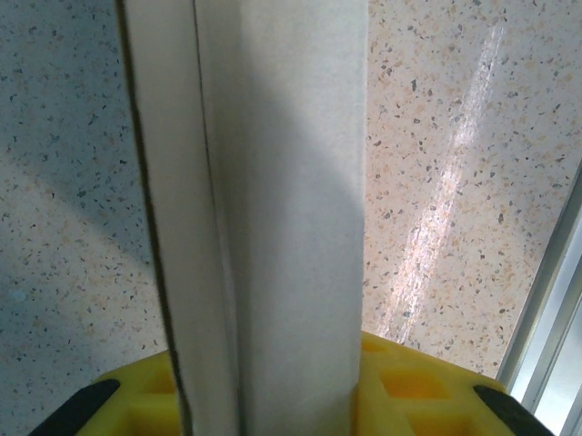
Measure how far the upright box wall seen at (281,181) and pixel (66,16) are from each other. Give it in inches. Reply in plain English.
Roughly 7.5 inches in a straight line.

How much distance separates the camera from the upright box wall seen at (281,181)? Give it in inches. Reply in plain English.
The camera is 2.1 inches from the upright box wall seen at (281,181).

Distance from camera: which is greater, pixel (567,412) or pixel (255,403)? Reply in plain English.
Pixel (567,412) is the more distant one.

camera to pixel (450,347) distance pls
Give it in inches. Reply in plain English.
Depth: 8.0 inches.

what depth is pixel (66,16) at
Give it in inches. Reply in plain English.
Its depth is about 6.9 inches.

